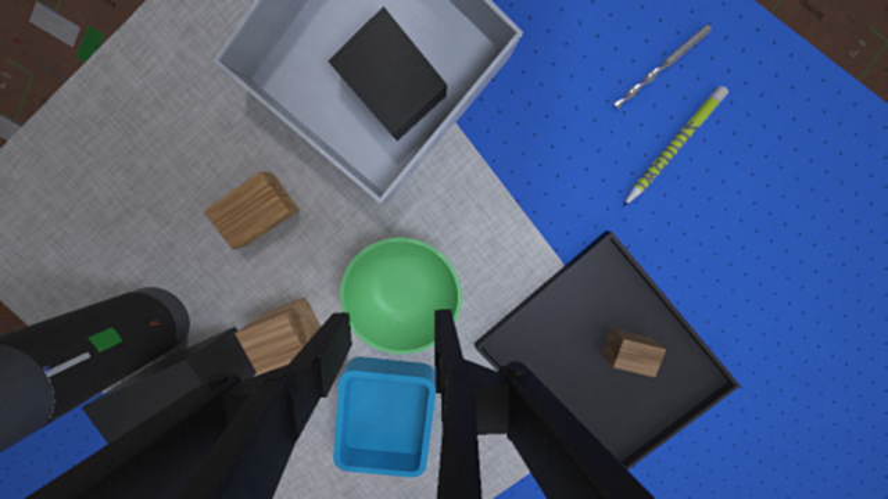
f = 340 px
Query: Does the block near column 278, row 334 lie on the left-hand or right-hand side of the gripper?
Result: Left, judging by the image.
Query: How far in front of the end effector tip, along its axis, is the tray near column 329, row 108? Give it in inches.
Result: 5.5 inches or so.
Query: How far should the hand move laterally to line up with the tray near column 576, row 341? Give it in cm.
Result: 13.6 centimeters to the right or so.
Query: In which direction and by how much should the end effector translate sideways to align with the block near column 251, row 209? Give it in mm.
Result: 116 millimeters to the left.
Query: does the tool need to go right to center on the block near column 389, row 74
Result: no
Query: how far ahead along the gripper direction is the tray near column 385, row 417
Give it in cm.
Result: 13.2 centimeters from the fingertips.
